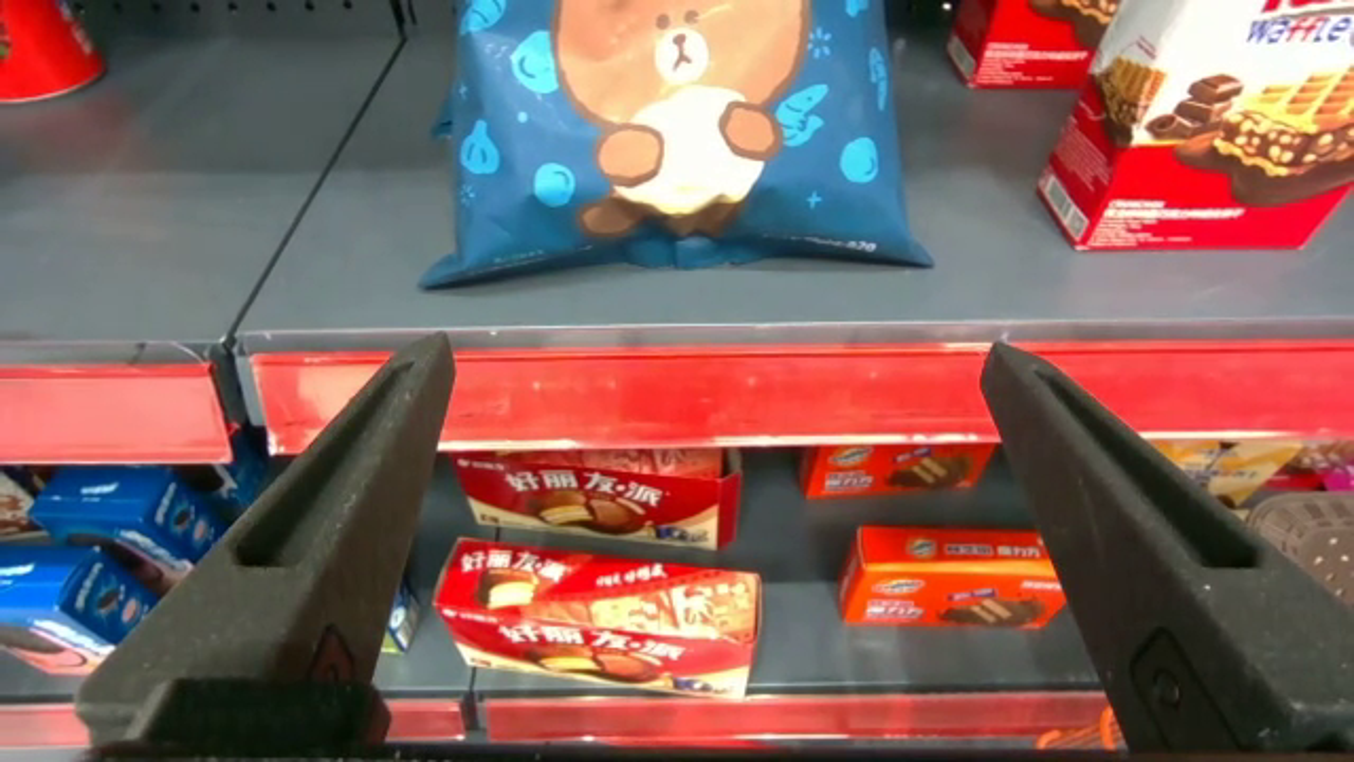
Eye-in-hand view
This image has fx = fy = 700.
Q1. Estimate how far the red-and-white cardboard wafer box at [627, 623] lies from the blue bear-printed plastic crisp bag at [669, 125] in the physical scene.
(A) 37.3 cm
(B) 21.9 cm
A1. A

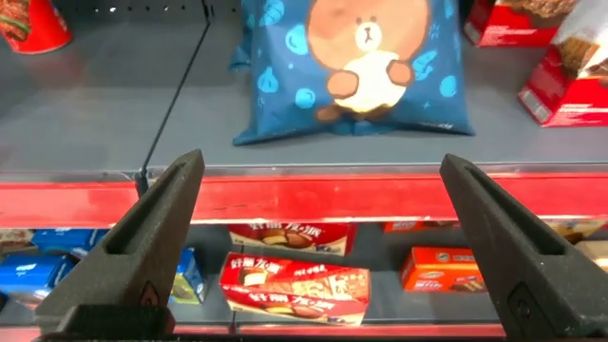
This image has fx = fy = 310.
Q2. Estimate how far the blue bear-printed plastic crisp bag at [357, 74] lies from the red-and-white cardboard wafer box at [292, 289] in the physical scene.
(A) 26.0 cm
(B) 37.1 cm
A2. B

